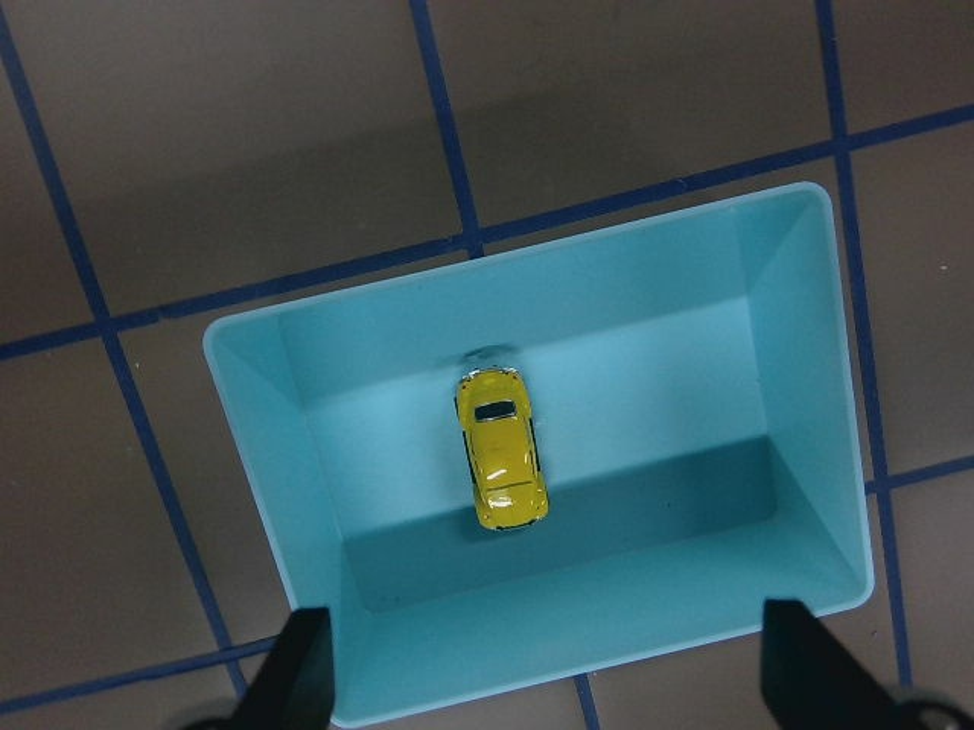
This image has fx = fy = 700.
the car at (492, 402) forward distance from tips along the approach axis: 27.5 cm
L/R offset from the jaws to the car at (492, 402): 1.2 cm left
